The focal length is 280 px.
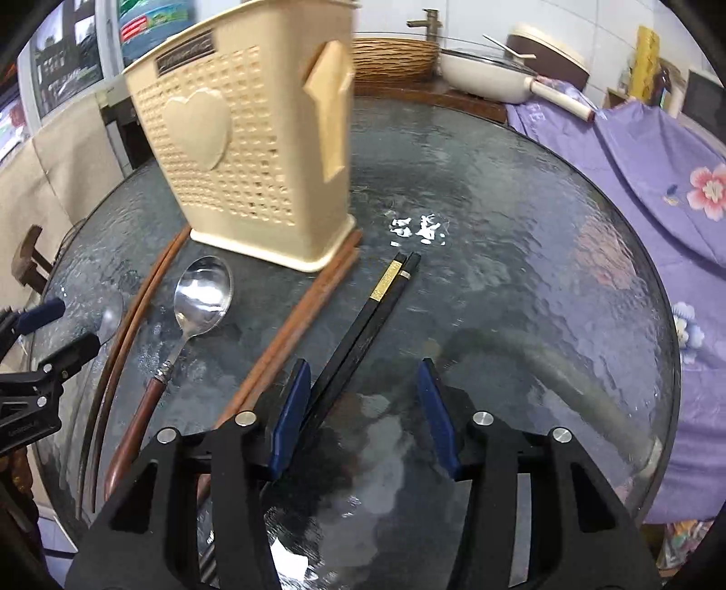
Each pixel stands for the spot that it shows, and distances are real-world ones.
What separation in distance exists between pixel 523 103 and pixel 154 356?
85.6 cm

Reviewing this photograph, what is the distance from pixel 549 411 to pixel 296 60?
0.202 meters

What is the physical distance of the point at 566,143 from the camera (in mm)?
458

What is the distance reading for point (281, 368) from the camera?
0.133 meters

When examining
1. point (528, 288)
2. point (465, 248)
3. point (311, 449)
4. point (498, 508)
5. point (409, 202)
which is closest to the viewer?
point (498, 508)

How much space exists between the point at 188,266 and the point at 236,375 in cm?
10.6

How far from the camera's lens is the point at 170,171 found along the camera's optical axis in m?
0.149

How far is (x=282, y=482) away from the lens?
0.100m

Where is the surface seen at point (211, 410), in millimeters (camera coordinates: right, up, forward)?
(-78, -60, 120)

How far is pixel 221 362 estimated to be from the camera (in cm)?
13.7

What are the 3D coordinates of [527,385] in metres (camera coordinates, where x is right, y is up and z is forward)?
(0.089, -0.050, 0.126)

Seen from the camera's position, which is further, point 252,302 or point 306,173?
point 252,302

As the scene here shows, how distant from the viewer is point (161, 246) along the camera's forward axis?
202 millimetres

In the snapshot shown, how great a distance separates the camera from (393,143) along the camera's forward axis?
0.314 m

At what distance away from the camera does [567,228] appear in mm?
213

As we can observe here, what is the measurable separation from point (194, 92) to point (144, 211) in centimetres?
23.6

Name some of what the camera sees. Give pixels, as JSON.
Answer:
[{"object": "purple flowered cloth", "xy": [658, 182]}]

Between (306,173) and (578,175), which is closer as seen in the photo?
(306,173)
